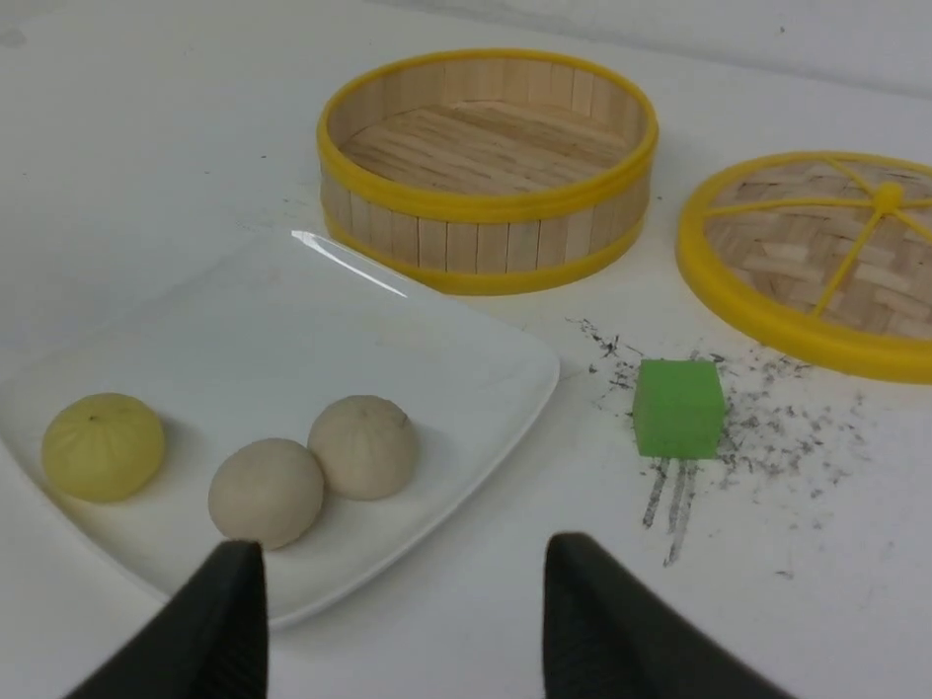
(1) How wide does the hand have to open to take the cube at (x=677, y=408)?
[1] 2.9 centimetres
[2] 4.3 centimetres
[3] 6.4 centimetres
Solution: 2
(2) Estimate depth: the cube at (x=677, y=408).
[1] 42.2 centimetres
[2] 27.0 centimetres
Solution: 1
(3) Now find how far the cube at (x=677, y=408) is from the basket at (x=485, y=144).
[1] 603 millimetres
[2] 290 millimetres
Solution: 2
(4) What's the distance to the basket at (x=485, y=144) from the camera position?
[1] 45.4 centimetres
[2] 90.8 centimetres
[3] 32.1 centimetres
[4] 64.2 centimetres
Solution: 4
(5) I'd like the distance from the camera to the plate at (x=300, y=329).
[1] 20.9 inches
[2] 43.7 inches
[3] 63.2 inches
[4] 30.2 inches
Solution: 1
